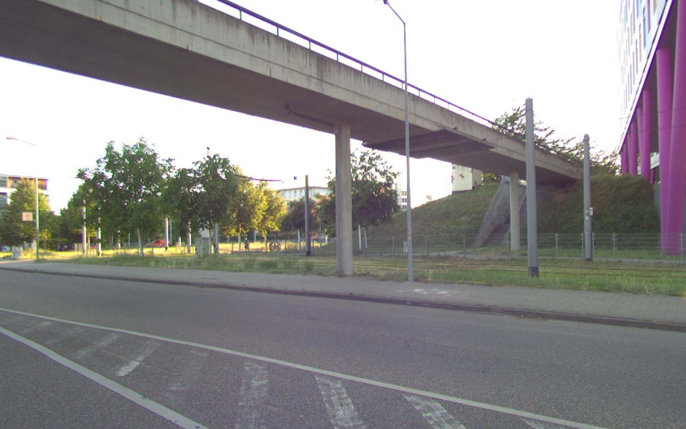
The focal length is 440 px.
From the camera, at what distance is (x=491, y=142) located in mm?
24311

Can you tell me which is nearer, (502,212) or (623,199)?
(623,199)

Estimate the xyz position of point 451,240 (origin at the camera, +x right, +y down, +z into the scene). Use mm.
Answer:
(9504, 2167, 38603)

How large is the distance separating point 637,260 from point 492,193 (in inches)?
851

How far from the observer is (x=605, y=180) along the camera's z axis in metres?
35.4

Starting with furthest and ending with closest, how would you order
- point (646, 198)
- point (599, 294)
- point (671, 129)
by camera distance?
point (646, 198), point (671, 129), point (599, 294)

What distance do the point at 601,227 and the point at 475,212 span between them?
459 inches

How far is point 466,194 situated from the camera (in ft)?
148

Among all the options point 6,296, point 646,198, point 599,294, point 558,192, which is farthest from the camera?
point 558,192

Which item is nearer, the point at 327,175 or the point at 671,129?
the point at 671,129

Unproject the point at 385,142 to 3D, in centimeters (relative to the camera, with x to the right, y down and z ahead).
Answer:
(206, -337, 2144)

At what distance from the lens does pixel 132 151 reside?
28008 millimetres

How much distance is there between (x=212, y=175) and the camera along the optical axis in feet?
80.9

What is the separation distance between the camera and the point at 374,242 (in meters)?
43.6

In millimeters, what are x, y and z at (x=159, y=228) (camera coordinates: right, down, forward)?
(-12219, 900, 29900)

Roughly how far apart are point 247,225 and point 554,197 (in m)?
34.8

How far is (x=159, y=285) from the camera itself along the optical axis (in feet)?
54.0

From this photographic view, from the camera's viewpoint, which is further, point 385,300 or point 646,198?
point 646,198

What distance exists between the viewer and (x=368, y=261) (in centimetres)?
2885

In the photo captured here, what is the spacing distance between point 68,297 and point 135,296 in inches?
69.0

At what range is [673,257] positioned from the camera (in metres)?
21.8

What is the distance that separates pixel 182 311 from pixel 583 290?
9.77 meters

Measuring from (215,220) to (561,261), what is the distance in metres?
18.6
